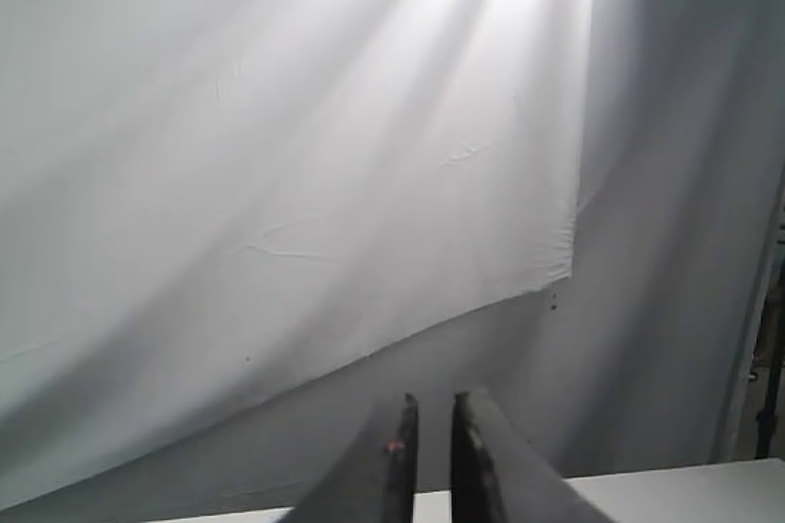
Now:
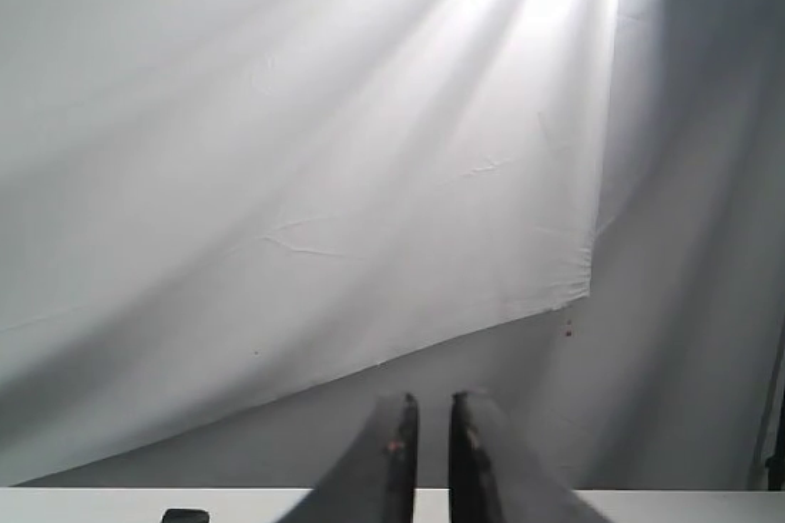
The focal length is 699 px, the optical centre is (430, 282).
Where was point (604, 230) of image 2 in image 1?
[589, 203]
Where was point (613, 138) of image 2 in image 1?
[594, 111]
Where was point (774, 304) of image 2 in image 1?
[763, 258]
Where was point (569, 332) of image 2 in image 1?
[554, 306]
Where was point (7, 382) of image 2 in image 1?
[6, 409]
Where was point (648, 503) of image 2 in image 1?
[636, 486]
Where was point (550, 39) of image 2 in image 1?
[524, 16]
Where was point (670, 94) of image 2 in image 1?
[652, 60]
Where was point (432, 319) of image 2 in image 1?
[420, 308]
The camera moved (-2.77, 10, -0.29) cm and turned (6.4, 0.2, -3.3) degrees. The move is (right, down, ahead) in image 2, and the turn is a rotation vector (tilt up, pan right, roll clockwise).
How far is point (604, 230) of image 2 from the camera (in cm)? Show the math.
Match in image 1: (589, 203)
Lens distortion: small
Corrected for the turn = (589, 203) rotated by (-6.4, -0.2, 3.3) degrees = (588, 291)
Shift in y = 291 - 230 = 61 px
Pixels from centre = 291 - 282 = 9 px
Depth = (focal length · move down - pixels from centre · move ahead) / shift = (699 · 10 - 9 · (-0.29)) / 61 = (6990 - (-2.61)) / 61 = 6992.61 / 61 = 114.6 cm
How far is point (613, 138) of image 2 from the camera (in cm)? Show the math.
Match in image 1: (594, 111)
Lens distortion: small
Corrected for the turn = (594, 111) rotated by (-6.4, -0.2, 3.3) degrees = (595, 201)
Shift in y = 201 - 138 = 63 px
Pixels from centre = 201 - 282 = -81 px
Depth = (focal length · move down - pixels from centre · move ahead) / shift = (699 · 10 - (-81) · (-0.29)) / 63 = (6990 - 23.49) / 63 = 6966.51 / 63 = 110.6 cm
